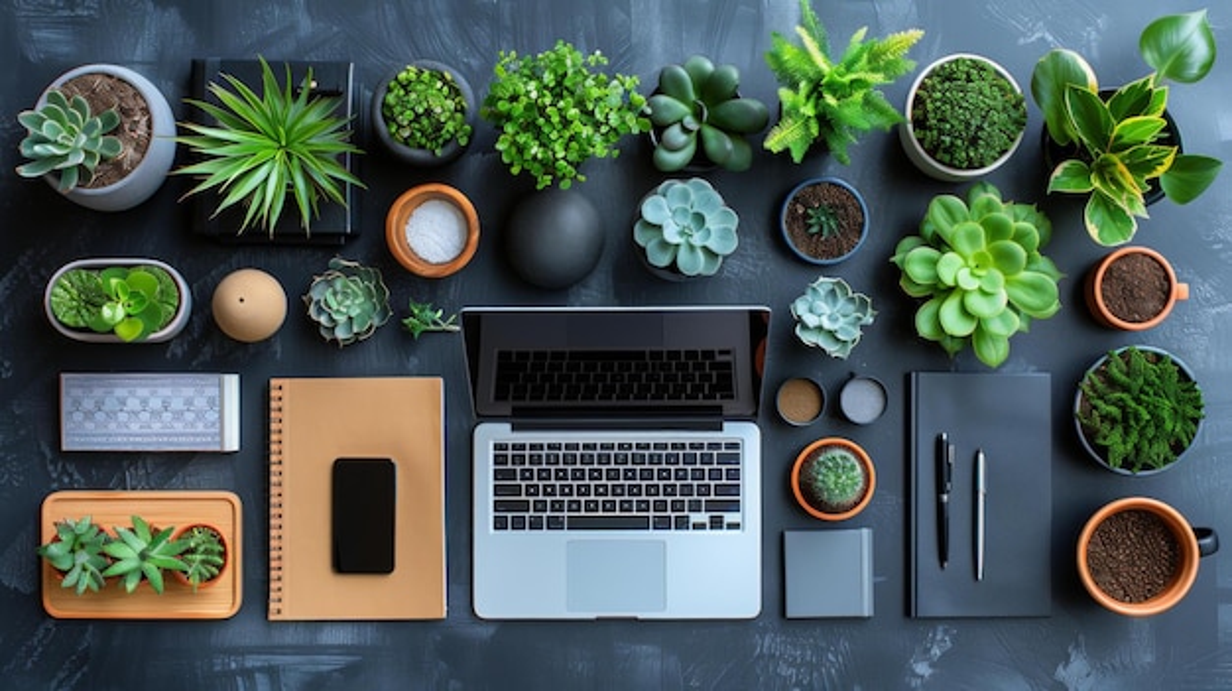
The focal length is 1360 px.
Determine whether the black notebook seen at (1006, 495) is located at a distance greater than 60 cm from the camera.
yes
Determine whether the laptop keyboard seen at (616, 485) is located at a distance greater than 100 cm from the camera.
yes
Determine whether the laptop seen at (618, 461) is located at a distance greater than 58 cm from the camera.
yes
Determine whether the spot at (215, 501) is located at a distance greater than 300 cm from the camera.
no
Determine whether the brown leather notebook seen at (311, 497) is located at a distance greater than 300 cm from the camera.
no
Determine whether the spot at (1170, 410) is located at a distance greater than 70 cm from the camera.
yes
